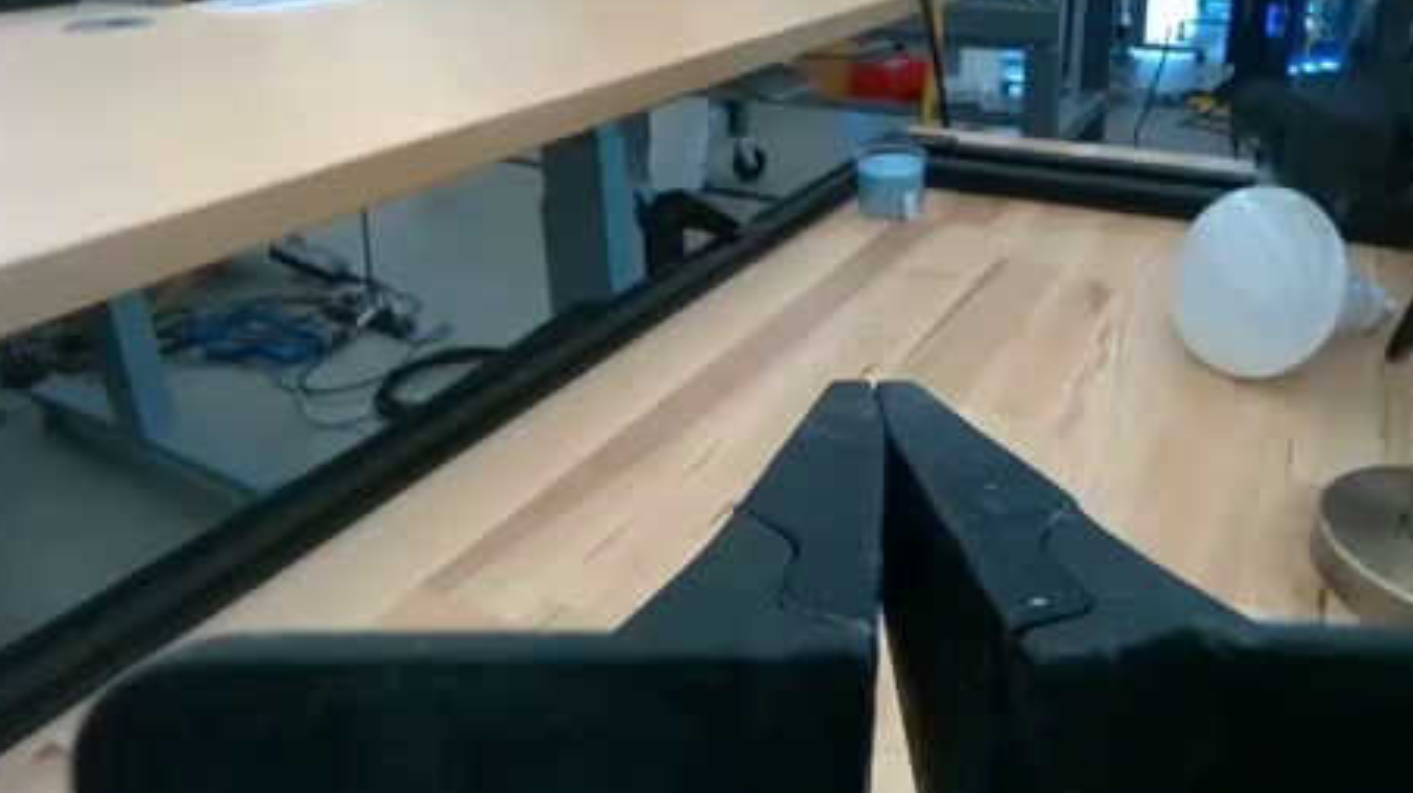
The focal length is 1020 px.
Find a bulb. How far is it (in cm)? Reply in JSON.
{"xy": [1261, 293], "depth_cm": 48.8}
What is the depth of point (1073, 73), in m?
2.441
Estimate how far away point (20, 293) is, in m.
0.385
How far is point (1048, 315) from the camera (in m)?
0.574
